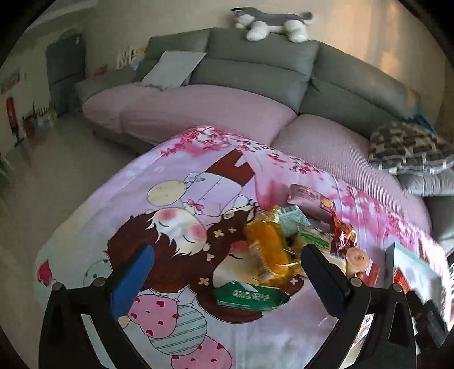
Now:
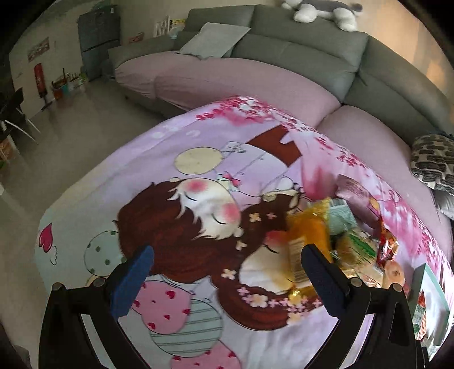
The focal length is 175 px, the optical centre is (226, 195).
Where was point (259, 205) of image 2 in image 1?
[221, 223]
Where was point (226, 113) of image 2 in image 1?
[186, 146]
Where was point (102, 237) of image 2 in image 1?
[96, 266]
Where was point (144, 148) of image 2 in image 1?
[119, 187]
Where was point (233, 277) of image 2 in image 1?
[208, 283]
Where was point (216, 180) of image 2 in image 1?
[182, 208]
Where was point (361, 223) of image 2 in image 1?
[317, 222]
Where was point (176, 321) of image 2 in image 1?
[168, 325]
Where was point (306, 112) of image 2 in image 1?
[262, 129]
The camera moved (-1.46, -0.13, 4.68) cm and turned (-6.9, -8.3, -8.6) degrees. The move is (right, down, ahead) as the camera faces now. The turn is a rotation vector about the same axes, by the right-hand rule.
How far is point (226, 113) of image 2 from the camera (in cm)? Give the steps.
Match in image 1: (186, 146)
Lens distortion: too large to triangulate
Estimated depth ≈ 31.9 cm
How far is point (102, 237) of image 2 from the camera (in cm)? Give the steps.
Match in image 1: (96, 266)
Lens distortion: too large to triangulate
Estimated depth ≈ 16.2 cm
